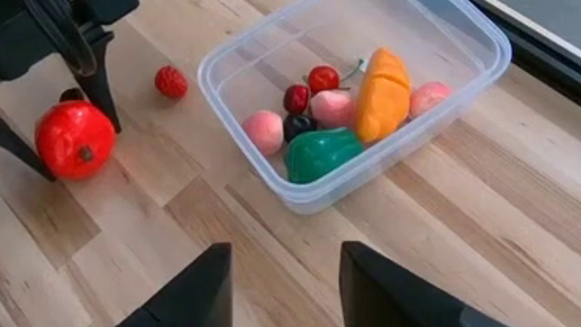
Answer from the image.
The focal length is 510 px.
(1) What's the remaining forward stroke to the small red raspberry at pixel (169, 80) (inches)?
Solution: About 12.4in.
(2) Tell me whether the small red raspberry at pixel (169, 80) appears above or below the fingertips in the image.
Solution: In the image, the small red raspberry at pixel (169, 80) is above the fingertips.
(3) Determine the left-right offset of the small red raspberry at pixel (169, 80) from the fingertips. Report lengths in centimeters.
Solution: My estimate is 7.2cm to the left.
